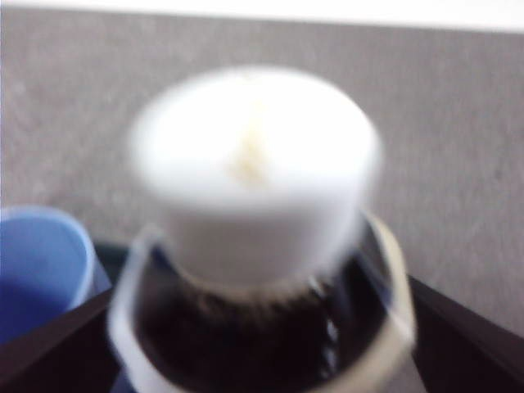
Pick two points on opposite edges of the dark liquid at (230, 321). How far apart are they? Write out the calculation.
Actual size ≈ 4.4 cm
Edge pixels: (137, 319), (380, 326)
Size in the image = √((380 − 137)² + (326 − 319)²) = 243 px
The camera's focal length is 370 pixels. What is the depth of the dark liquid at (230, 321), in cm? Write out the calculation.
Depth = focal length × actual size ÷ size in the image = 370 × 4.4 ÷ 243 = 6.7 cm
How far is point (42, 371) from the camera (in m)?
0.07
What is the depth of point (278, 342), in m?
0.07
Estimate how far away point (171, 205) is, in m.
0.19
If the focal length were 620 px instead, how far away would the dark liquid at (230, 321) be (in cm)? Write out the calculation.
Depth = focal length × actual size ÷ size in the image = 620 × 4.4 ÷ 243 = 11.2 cm
